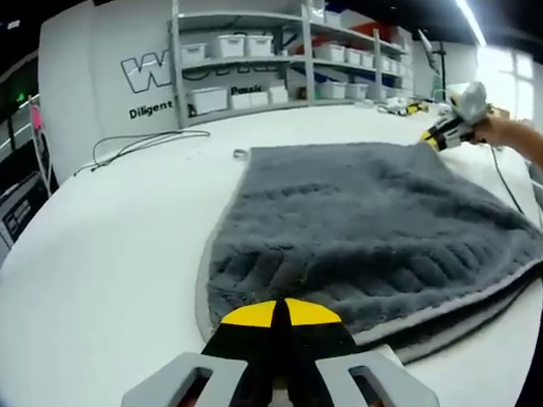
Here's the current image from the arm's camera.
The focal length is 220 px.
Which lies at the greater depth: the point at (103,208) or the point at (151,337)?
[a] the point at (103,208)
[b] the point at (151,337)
[a] the point at (103,208)

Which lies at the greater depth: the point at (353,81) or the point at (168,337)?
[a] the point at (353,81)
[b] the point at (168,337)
[a] the point at (353,81)

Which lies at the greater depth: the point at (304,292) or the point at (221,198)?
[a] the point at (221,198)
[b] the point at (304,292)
[a] the point at (221,198)

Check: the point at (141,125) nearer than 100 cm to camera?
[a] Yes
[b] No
[b] No

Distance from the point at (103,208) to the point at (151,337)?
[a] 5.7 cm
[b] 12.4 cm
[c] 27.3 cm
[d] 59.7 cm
[c] 27.3 cm

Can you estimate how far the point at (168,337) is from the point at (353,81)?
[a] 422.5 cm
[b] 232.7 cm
[a] 422.5 cm

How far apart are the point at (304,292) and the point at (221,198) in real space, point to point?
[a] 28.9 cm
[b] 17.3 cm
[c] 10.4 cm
[b] 17.3 cm

